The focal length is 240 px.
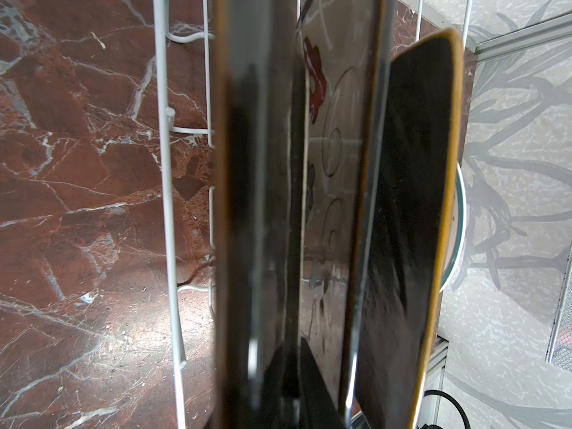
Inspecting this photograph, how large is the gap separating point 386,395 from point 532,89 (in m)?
0.737

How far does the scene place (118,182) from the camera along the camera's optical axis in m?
0.207

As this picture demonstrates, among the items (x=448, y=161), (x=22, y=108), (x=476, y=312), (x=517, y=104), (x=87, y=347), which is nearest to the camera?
(x=448, y=161)

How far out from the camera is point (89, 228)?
0.200 meters

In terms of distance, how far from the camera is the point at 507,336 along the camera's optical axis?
24.54 inches

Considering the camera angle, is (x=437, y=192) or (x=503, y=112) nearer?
(x=437, y=192)

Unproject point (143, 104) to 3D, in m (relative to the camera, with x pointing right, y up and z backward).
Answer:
(-0.128, 0.092, -0.210)

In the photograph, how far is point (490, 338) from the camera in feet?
2.139

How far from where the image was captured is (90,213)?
0.199 m

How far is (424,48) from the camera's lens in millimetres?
107

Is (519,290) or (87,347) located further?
(519,290)

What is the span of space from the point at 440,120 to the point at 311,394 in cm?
10.4

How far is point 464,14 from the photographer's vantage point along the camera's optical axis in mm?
495

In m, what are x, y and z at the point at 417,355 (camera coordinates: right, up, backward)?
(0.060, -0.060, -0.113)

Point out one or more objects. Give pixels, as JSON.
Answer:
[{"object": "outermost square plate", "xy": [256, 186]}]

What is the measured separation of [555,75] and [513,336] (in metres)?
0.557

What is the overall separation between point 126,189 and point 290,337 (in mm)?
207

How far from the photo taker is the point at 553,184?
1.784ft
